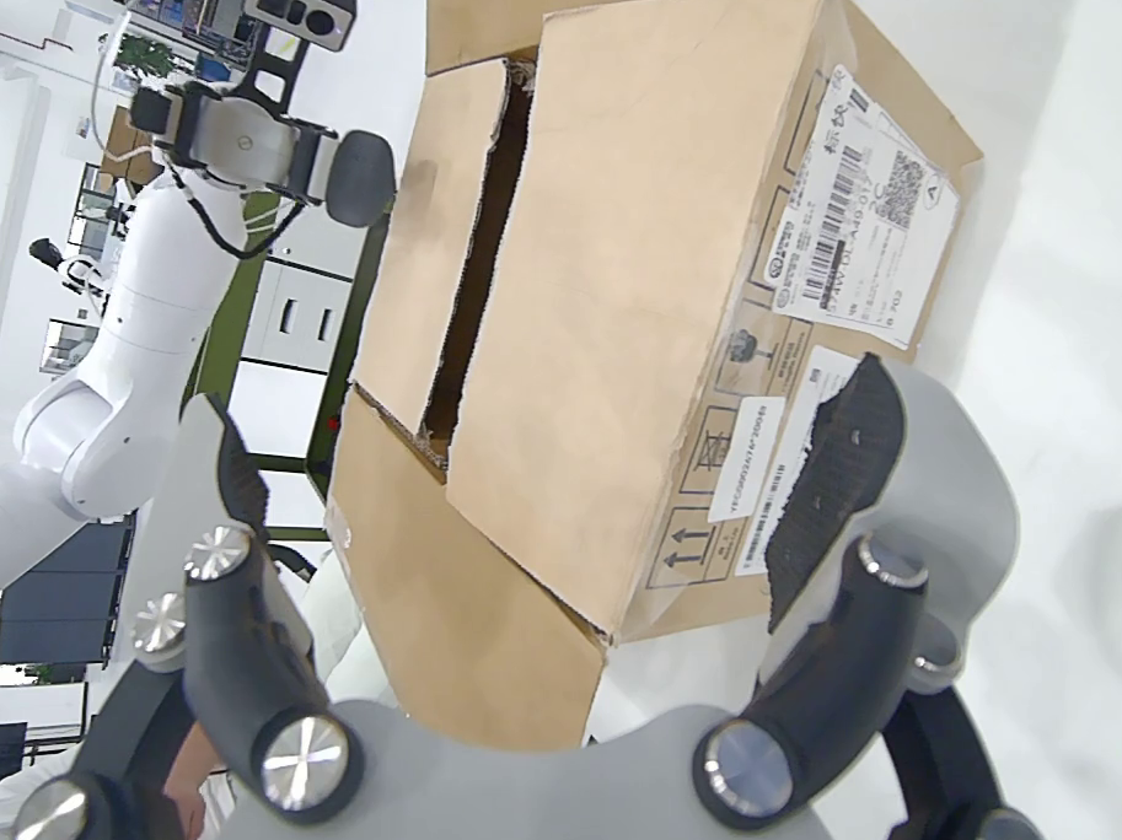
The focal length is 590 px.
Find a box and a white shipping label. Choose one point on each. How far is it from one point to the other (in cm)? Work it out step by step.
Box: pixel (682, 184), depth ≈ 20.6 cm
White shipping label: pixel (868, 221), depth ≈ 21.9 cm
Difference across the image ≈ 7.6 cm
Depth difference = 21.9 − 20.6 = 1.3 cm
Distance = √(difference across the image² + depth difference²) = √(7.6² + 1.3²) = 7.7 cm
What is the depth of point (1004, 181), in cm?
26.2
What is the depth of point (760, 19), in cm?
18.8
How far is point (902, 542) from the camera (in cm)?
7.5
